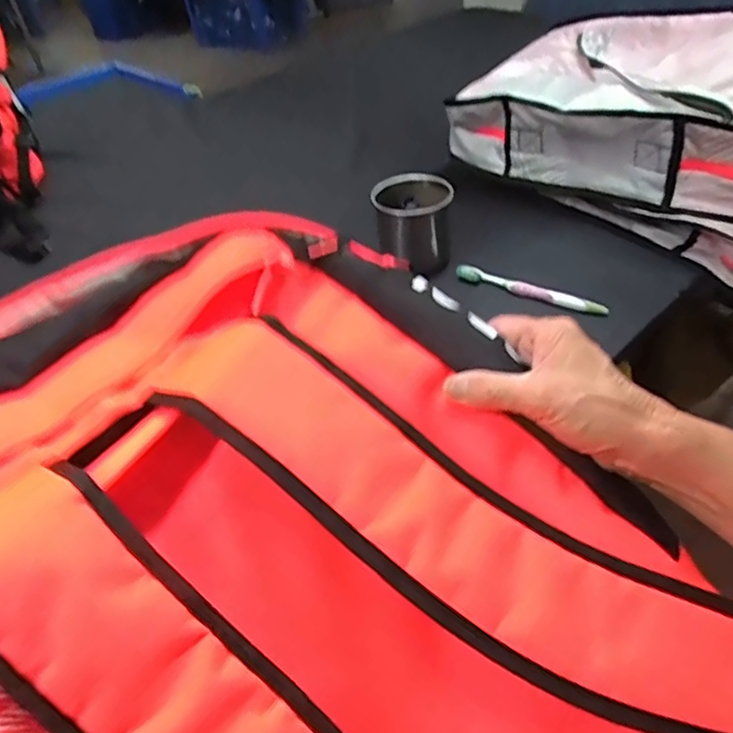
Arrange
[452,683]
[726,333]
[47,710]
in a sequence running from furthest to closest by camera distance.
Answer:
[726,333]
[452,683]
[47,710]

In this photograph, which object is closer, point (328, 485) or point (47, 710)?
point (47, 710)

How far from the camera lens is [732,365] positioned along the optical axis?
1161 millimetres

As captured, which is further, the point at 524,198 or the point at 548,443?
the point at 524,198

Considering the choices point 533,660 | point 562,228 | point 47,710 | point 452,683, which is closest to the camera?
point 47,710

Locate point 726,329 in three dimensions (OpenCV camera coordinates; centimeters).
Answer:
(65.0, -6.6, 109.4)

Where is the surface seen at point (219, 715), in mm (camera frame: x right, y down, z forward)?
(-67, 160, 277)

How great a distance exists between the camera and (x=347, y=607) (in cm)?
35.5

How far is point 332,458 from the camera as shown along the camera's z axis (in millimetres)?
352

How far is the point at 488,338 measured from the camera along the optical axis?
402 millimetres

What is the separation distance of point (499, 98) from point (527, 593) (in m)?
0.73

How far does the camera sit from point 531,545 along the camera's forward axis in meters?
0.34

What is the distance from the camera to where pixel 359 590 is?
1.171 feet

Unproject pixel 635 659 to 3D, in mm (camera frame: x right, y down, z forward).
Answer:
(140, 152, 316)

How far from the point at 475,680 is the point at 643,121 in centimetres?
67.4

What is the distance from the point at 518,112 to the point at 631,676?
733 millimetres

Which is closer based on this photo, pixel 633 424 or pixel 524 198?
pixel 633 424

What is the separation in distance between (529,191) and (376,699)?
0.75 metres

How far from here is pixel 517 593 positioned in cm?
32.7

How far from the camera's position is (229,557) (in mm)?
347

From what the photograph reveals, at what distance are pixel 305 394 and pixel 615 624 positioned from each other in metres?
0.21

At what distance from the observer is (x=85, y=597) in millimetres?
275

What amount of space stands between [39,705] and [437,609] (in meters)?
0.19
